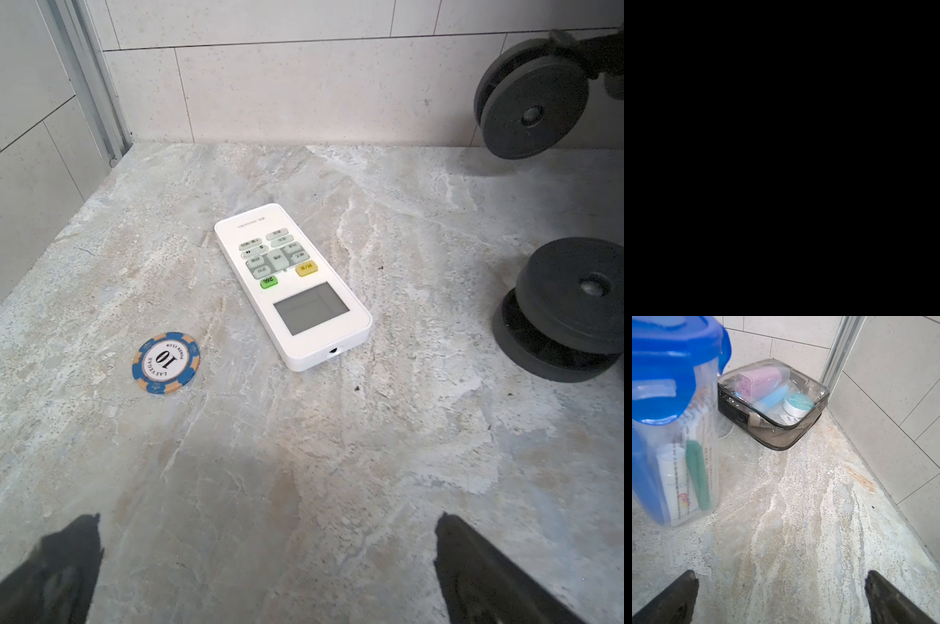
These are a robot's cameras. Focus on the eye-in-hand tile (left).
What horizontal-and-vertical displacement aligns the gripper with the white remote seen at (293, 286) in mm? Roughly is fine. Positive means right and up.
[18, 12]
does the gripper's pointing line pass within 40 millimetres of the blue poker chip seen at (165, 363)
No
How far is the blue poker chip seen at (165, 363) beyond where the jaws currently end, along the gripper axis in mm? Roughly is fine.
121
